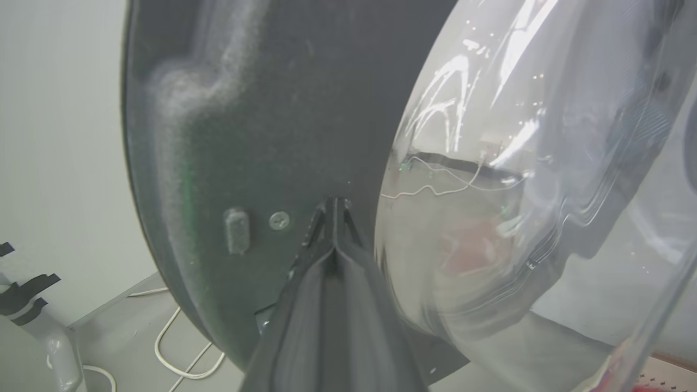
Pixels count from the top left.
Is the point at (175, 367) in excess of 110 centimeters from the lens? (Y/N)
N
